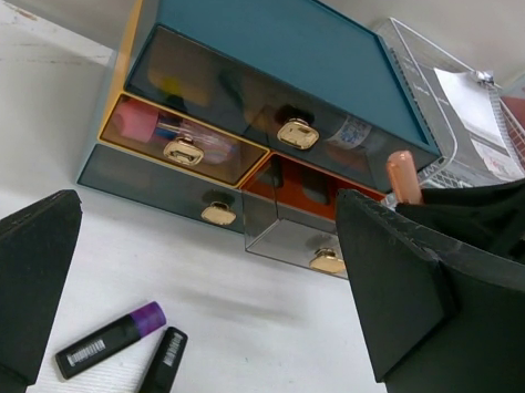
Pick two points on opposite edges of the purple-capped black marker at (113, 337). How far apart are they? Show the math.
True size: about 10.5 cm
Endpoints: (59, 367), (162, 311)
Apparent size = sqrt((162 - 59)^2 + (367 - 311)^2) = 117 px
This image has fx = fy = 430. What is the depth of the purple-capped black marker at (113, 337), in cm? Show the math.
Distance = focal length * true size / apparent size = 430 * 10.5 / 117 = 38.6 cm
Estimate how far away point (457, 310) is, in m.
0.073
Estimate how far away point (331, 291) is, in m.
0.585
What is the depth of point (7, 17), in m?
0.598
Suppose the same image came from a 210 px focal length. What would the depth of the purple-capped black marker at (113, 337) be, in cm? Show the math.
Distance = focal length * true size / apparent size = 210 * 10.5 / 117 = 18.8 cm
